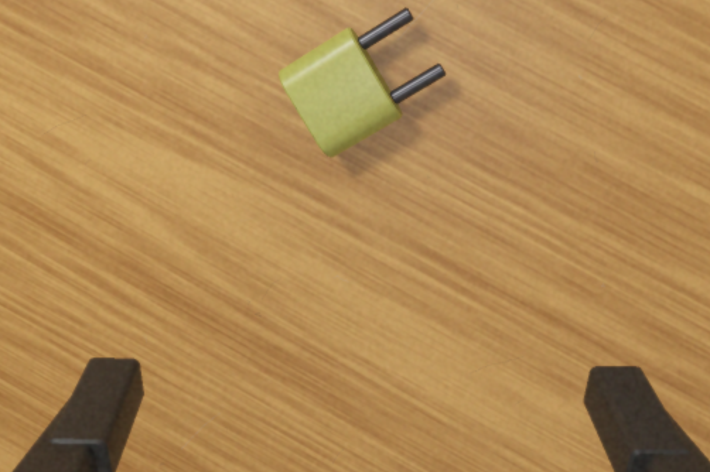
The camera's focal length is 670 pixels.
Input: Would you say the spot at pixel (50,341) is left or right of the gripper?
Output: left
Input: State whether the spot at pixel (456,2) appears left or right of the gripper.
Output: right
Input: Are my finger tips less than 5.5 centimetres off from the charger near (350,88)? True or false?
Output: false
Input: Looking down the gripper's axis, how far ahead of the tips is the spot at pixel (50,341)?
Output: 9.3 centimetres
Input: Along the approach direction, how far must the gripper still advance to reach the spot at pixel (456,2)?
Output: 10.1 centimetres
